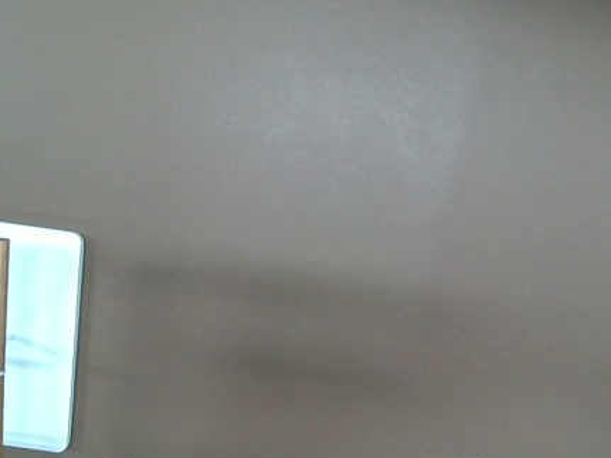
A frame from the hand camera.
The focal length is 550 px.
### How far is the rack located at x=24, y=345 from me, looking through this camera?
Depth: 57.4cm.

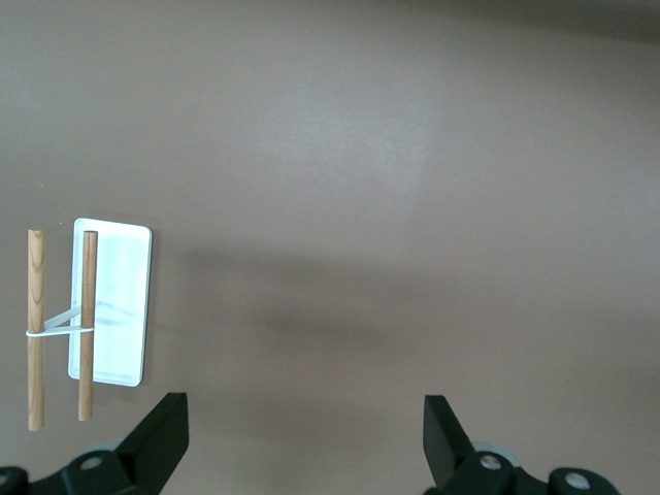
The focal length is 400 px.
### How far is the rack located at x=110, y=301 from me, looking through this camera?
Depth: 56.4cm.

